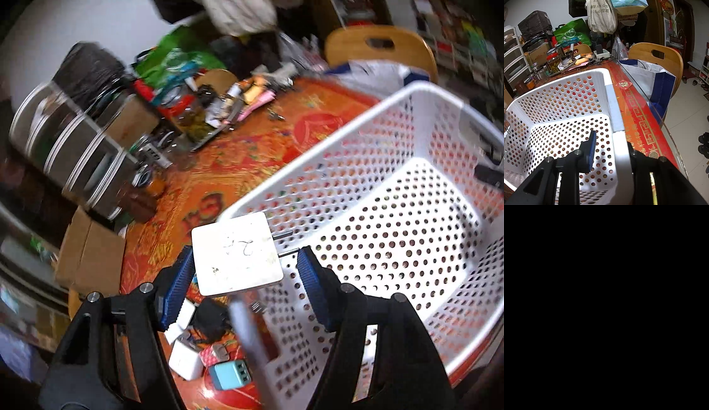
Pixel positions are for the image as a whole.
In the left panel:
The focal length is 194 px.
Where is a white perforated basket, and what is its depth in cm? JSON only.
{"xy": [409, 239], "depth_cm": 18.8}
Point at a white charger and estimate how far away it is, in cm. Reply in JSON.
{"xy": [236, 254], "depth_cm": 11.9}
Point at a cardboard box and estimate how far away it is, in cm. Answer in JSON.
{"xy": [91, 252], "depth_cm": 43.2}
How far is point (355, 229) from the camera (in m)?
0.246
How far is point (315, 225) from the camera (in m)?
0.275
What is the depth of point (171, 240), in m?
0.476
